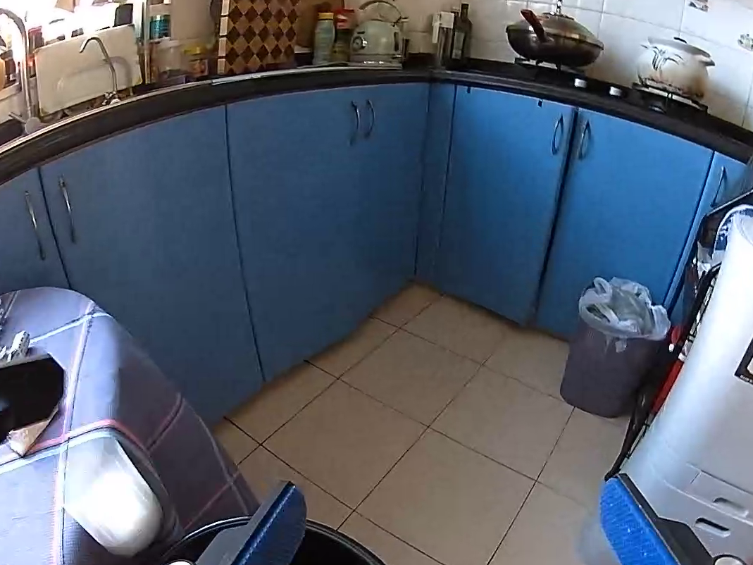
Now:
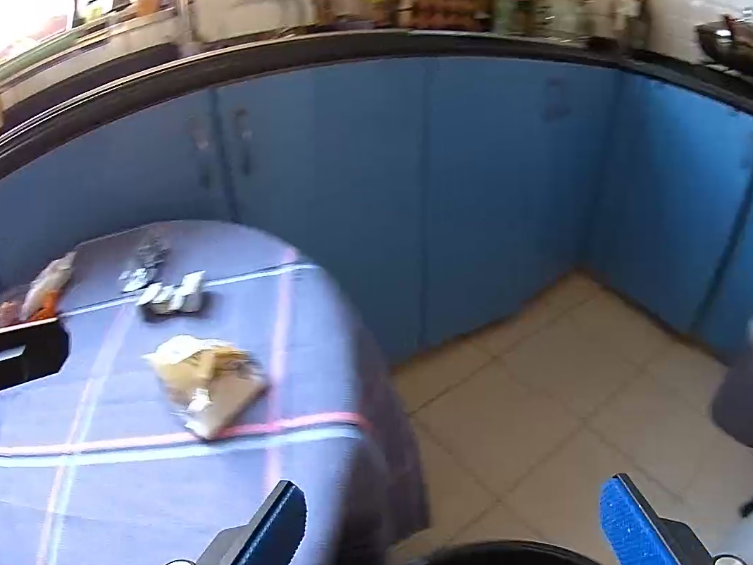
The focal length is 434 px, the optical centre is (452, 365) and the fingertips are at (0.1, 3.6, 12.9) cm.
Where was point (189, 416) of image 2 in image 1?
[12, 440]
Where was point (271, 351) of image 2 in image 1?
[68, 384]
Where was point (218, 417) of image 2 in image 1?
[30, 436]
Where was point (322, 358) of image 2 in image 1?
[98, 382]
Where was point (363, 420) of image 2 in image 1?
[118, 423]
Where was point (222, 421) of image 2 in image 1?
[33, 439]
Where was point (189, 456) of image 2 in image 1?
[10, 470]
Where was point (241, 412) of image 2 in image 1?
[44, 431]
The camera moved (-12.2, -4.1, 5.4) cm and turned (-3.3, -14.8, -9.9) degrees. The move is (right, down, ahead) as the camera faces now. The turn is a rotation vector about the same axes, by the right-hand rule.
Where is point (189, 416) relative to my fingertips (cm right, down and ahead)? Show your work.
In image 1: (12, 440)
Lens distortion: too large to triangulate
Estimated depth ~ 22.6 cm
Right of the camera ~ -15.9 cm
Down from the camera ~ 3.1 cm
From the fingertips = (right, down, depth) - fingertips = (-15.9, 3.1, 22.6) - (0.1, 3.6, 12.9) = (-16.0, -0.5, 9.7) cm
Would closing now pinch that exact spot? no
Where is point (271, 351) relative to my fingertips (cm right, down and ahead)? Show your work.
In image 1: (68, 384)
Lens distortion: too large to triangulate
Estimated depth ~ 27.7 cm
Right of the camera ~ -12.3 cm
Down from the camera ~ -1.0 cm
From the fingertips = (right, down, depth) - fingertips = (-12.3, -1.0, 27.7) - (0.1, 3.6, 12.9) = (-12.4, -4.6, 14.8) cm
Would closing now pinch that exact spot? no
